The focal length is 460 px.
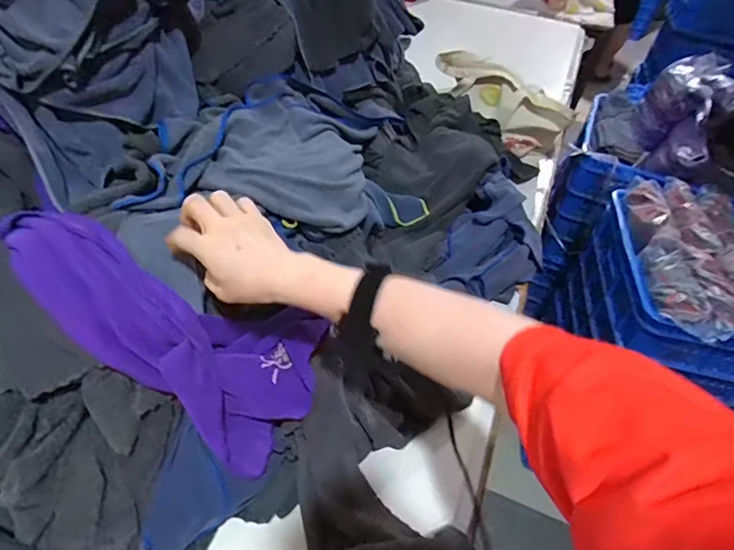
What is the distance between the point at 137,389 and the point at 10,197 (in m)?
0.367

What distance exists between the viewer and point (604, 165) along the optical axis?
1.153m

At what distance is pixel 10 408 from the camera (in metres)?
0.438

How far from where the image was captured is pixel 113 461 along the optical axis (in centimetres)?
45.8

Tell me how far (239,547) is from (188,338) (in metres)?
0.242

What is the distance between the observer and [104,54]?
57.4 cm

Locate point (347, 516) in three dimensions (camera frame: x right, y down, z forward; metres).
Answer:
(-0.020, 0.252, 0.480)

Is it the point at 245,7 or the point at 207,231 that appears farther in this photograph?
the point at 245,7

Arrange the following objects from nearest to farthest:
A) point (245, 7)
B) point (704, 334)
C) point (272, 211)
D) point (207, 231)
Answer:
point (207, 231)
point (272, 211)
point (245, 7)
point (704, 334)

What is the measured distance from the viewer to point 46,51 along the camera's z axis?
0.534m

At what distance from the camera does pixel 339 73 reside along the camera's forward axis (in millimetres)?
793

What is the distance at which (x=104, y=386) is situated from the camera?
46.0 cm

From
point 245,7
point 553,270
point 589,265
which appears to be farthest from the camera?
point 553,270

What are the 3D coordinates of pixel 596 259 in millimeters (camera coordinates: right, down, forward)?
(547, -37, 1106)

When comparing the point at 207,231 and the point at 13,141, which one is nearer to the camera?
the point at 207,231

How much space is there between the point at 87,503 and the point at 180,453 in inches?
3.46

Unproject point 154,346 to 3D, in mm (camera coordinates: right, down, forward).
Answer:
(-203, 69, 440)

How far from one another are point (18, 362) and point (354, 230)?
1.365 feet

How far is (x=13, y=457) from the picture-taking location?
0.425 metres

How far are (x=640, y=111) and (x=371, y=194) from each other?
2.995ft

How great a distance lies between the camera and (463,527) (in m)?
0.513

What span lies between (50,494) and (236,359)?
0.205 meters

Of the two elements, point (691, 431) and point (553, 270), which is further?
point (553, 270)
